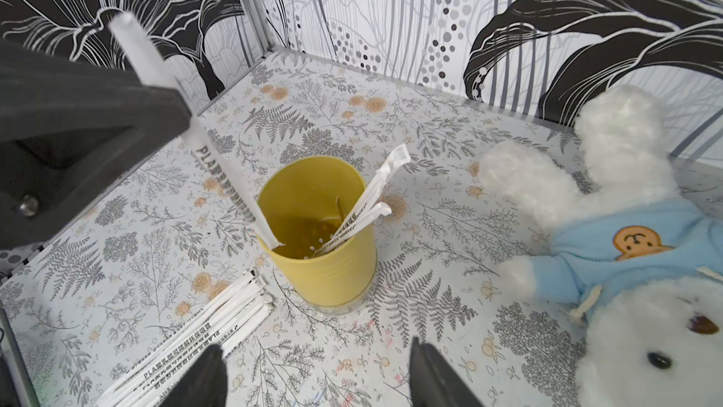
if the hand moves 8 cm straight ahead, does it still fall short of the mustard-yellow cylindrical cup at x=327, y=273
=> Yes.
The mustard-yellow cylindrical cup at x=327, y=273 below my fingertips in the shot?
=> No.
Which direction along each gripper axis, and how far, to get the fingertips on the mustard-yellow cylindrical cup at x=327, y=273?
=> Right 0.6 cm; down 11.7 cm; forward 16.5 cm.
